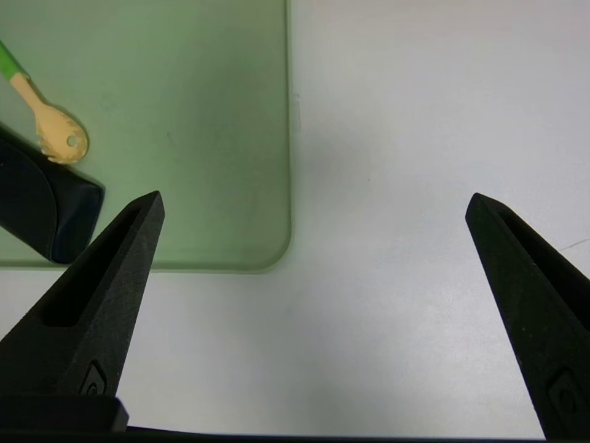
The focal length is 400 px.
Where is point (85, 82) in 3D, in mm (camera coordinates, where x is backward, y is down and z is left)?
(-343, -122, 185)

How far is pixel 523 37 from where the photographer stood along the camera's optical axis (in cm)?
28.9

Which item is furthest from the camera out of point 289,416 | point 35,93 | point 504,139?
point 35,93

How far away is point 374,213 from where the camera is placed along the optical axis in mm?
309

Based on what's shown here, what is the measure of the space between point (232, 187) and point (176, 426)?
0.214 meters

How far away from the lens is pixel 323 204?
0.315m

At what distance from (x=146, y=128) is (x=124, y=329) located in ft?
0.896

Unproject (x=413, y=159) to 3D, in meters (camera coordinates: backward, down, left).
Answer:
(-0.303, -0.046, -0.089)

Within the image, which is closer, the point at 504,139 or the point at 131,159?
the point at 504,139

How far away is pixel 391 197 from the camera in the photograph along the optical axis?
0.306m

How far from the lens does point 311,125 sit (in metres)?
0.315

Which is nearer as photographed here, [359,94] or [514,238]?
[514,238]

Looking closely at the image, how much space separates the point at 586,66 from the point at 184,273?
337 mm

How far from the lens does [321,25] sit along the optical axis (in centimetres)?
31.2

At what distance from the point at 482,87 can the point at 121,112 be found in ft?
0.949

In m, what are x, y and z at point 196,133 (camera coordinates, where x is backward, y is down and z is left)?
(-0.329, -0.073, 0.082)

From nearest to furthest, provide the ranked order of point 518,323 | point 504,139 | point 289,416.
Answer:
point 518,323 < point 504,139 < point 289,416

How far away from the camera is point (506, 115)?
0.957 ft

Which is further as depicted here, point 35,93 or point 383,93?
point 35,93

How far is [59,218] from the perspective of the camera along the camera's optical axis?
0.320 meters

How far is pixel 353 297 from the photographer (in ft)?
1.028

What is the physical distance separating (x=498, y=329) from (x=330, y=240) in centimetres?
13.8

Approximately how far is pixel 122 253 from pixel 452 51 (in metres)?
0.287
